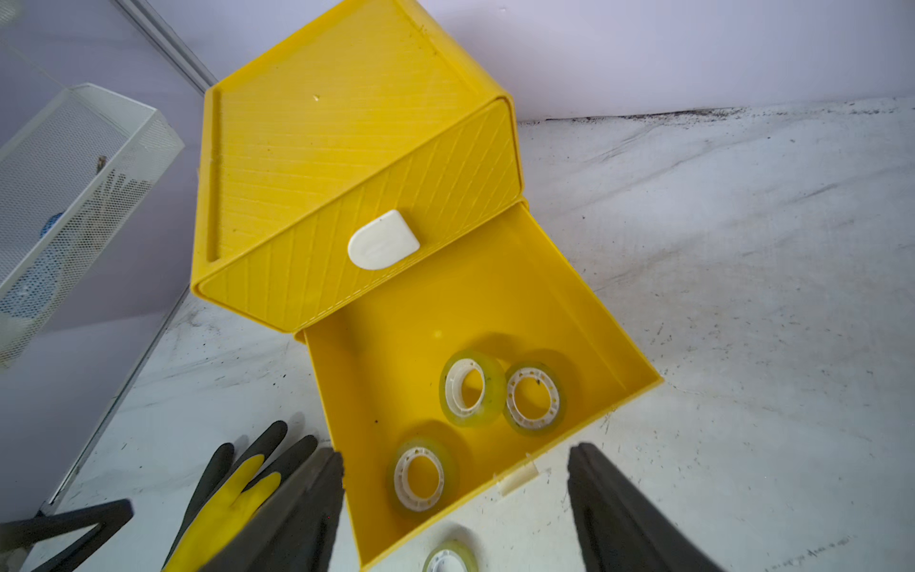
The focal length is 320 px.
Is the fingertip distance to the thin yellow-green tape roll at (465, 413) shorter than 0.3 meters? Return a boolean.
true
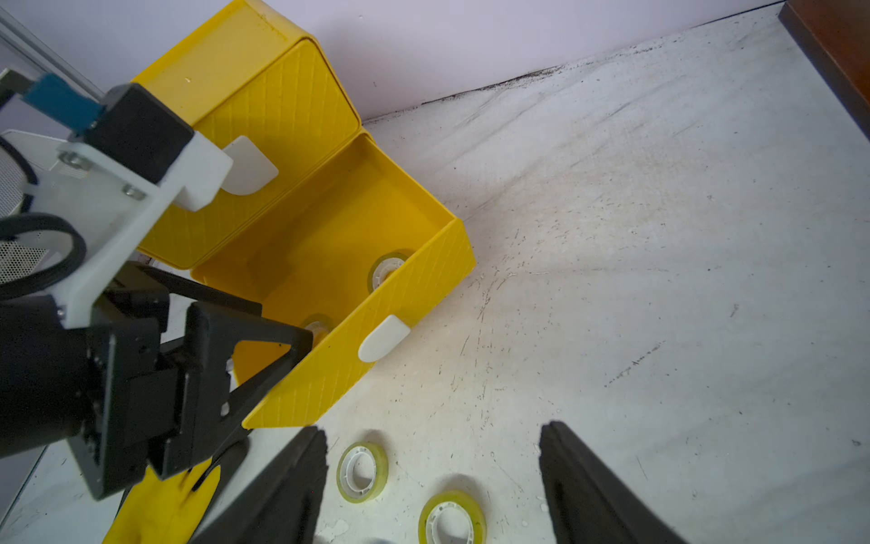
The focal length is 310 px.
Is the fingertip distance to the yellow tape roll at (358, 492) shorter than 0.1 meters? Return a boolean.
false
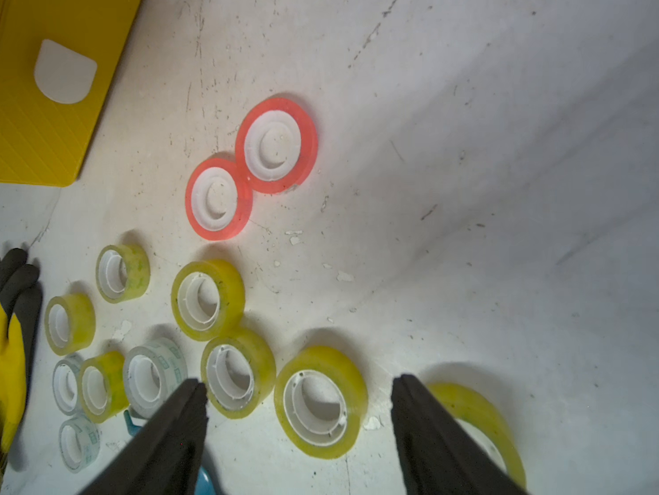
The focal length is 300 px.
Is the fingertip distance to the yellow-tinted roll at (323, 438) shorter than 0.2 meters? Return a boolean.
true
